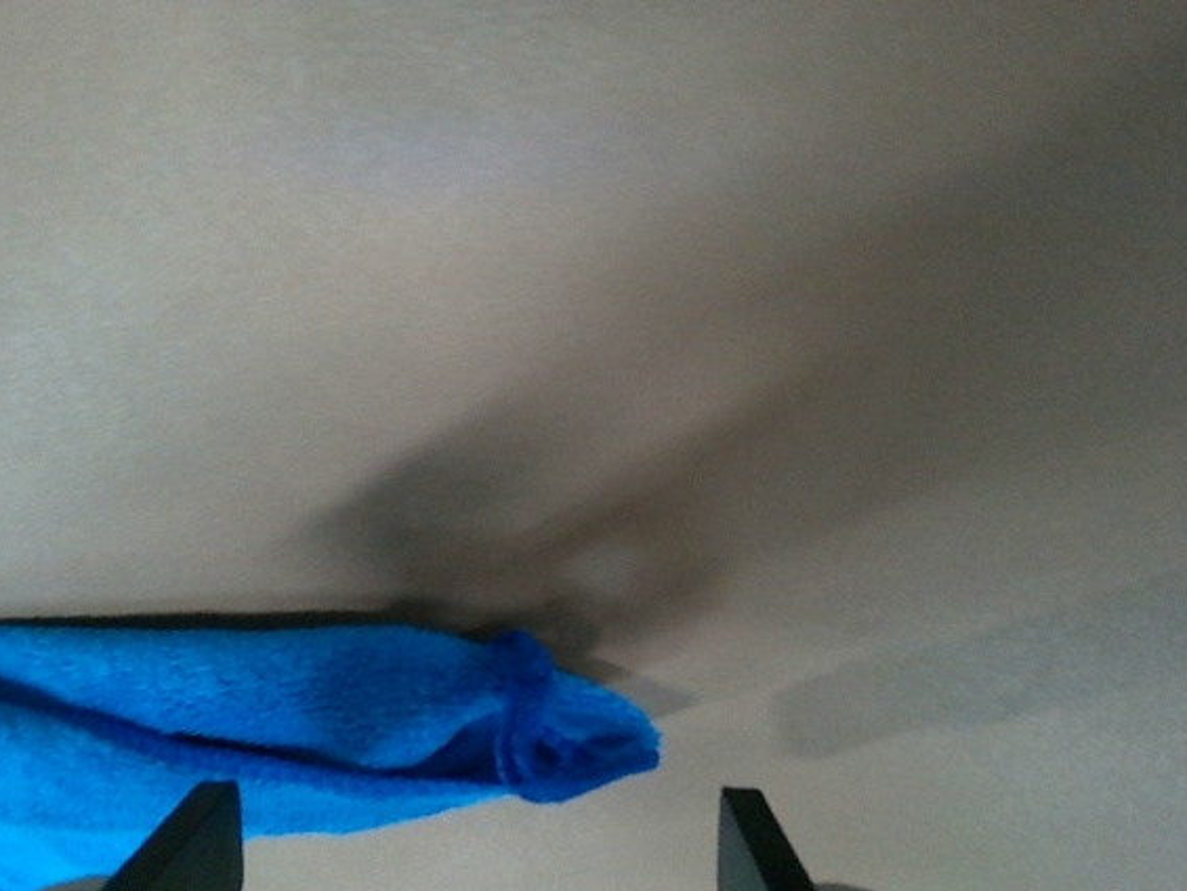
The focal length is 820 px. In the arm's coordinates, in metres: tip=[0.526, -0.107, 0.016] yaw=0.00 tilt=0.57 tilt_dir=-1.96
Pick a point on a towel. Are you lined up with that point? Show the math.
Towel: pixel (28, 747)
Where the gripper would land: (491, 790)
Offset right in the picture ≈ -0.107 m
Offset up in the picture ≈ -0.007 m, ignoring height (the point only appears above the landing spot because of the viewpoint)
Picture right, in the arm's axes = (cos(yaw), sin(yaw)) = (cos(0.00), sin(0.00)) = (1.000, 0.000)
Picture up, in the arm's axes = (-sin(yaw), cos(yaw)) = (0.000, 1.000)
Move = offset right * picture right + offset up * picture up = -0.107 * (1.000, 0.000) + (-0.007) * (0.000, 1.000) = (-0.107, -0.007) m
Target = tip + move = (0.526, -0.107) + (-0.107, -0.007) = (0.419, -0.114) m
Distance to move = sqrt((-0.107)^2 + (-0.007)^2) = 0.107 m
Lined up (within 0.02 m)? 0.107 >= 0.02, so no
